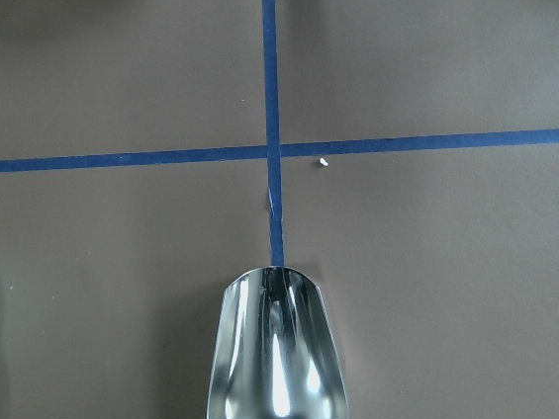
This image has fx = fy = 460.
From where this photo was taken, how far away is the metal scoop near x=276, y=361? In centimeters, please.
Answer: Roughly 33.2 centimeters
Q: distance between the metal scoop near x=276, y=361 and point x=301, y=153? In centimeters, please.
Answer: Roughly 15.5 centimeters
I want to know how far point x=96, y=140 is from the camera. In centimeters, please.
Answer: Roughly 36.7 centimeters
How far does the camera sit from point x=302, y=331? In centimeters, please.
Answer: Roughly 33.5 centimeters
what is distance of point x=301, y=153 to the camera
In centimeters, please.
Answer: Roughly 35.3 centimeters
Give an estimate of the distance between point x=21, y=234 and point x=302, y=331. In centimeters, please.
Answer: Roughly 24.3 centimeters
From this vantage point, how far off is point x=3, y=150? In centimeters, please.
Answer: Roughly 37.4 centimeters
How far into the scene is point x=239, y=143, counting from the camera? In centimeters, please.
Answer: Roughly 35.7 centimeters
